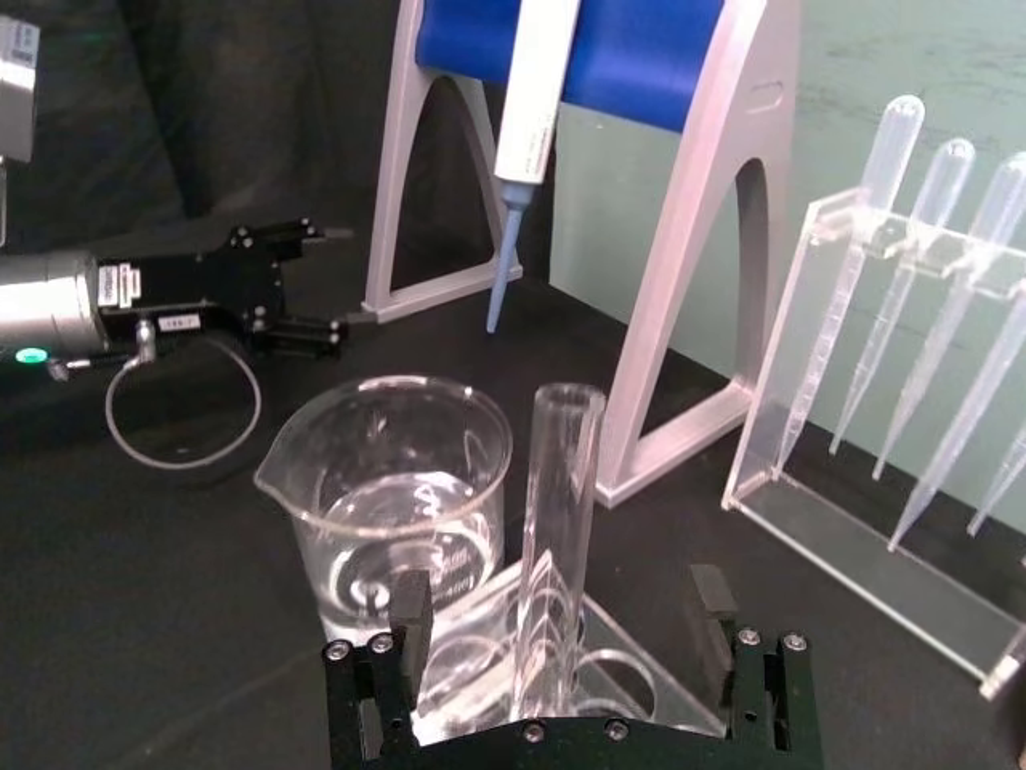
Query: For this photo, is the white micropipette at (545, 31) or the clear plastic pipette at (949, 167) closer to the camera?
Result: clear plastic pipette
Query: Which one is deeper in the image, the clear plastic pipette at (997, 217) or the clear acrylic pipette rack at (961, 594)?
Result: clear acrylic pipette rack
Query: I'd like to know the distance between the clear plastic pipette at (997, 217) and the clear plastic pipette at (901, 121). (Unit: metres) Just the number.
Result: 0.052
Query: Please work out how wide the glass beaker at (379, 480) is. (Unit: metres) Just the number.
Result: 0.089
